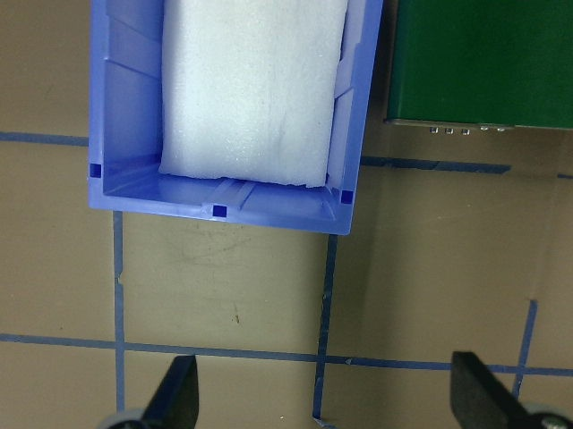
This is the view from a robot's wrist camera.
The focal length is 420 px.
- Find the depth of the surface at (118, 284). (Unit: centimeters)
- About 47.4 centimeters.
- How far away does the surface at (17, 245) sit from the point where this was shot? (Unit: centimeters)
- About 46.5 centimeters.
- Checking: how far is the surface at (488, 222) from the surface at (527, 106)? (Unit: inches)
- About 5.6 inches.
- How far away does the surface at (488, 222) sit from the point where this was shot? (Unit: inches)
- About 18.1 inches.
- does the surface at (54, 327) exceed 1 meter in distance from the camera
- No.
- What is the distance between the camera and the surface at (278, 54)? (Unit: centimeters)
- About 39.1 centimeters.
